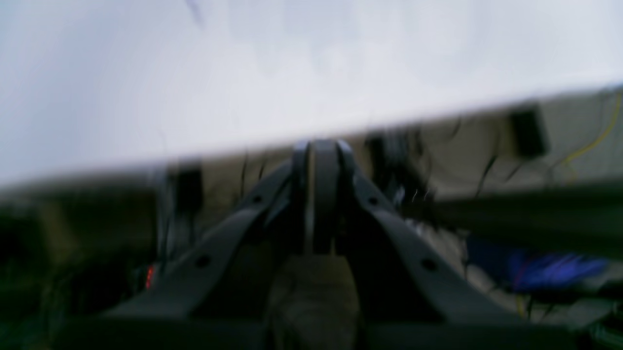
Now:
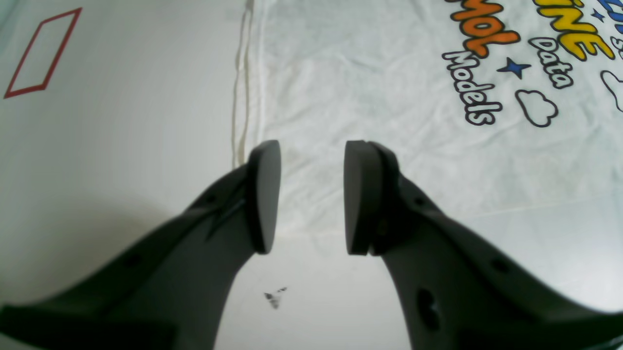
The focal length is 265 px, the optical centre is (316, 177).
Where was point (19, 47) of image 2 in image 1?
out of view
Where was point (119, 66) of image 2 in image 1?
out of view
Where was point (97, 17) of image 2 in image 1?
out of view
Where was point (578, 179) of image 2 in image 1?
out of view
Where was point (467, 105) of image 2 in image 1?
out of view
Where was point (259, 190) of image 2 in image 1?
on the gripper
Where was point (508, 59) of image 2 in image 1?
out of view
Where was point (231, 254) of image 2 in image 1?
on the gripper
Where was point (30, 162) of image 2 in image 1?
out of view
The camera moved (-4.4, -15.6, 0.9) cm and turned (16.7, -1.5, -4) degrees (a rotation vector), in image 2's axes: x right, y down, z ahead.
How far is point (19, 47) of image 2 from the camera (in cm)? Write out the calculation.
Same point in image 1: out of view, so can't triangulate
Depth by eye ≈ 39.5 cm
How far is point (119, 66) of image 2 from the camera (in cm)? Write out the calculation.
Same point in image 1: out of view, so can't triangulate
Depth by eye ≈ 34.2 cm
